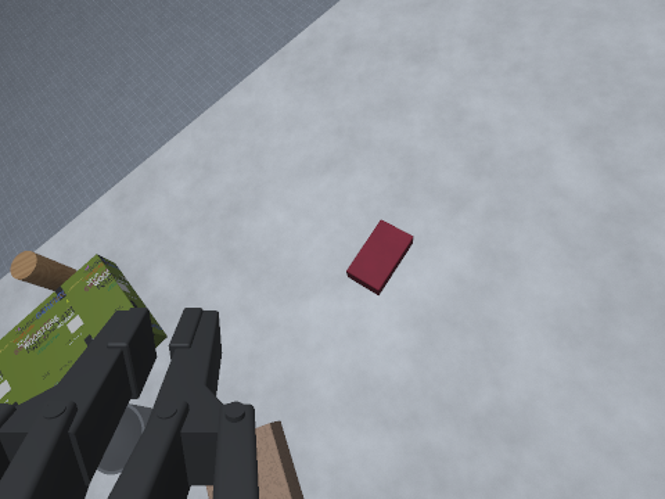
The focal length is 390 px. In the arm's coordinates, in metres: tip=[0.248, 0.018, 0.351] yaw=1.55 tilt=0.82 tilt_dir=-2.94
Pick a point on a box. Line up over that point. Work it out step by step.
Box: at (273, 465)
Going straight down, the gripper lands at: (322, 377)
Gap right in the image ~ -0.045 m
Gap up in the image ~ -0.085 m
Image right, in the arm's axes = (cos(yaw), sin(yaw)) = (cos(1.55), sin(1.55)) = (0.021, 1.000)
Image up, in the arm's axes = (-sin(yaw), cos(yaw)) = (-1.000, 0.021)
Move = gap right * image right + gap up * image up = -0.045 * (0.021, 1.000) + (-0.085) * (-1.000, 0.021) = (0.084, -0.047) m
Target = tip + move = (0.248, 0.018) + (0.084, -0.047) = (0.332, -0.029) m
Length of the move = sqrt(0.084**2 + (-0.047)**2) = 0.096 m
Lined up to begin with (within 0.02 m)? 0.096 >= 0.02, so no
